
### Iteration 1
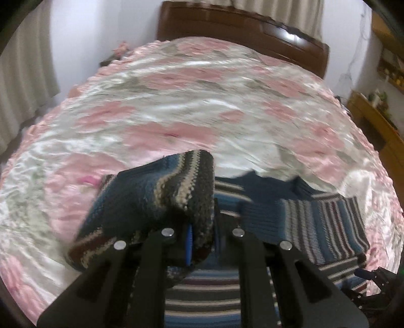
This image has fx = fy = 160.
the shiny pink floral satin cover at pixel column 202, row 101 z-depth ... 462 mm
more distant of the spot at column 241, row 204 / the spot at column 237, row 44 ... the spot at column 237, row 44
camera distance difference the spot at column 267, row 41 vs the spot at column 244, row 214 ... 747 mm

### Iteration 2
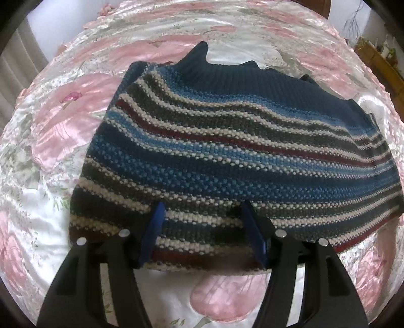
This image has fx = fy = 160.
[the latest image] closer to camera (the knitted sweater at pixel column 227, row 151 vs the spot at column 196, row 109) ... the knitted sweater at pixel column 227, row 151
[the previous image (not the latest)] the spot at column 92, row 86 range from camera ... 439 mm
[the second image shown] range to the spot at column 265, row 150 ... 127 mm
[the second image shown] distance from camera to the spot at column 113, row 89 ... 181 mm
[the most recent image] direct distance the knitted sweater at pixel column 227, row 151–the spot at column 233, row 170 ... 16 mm
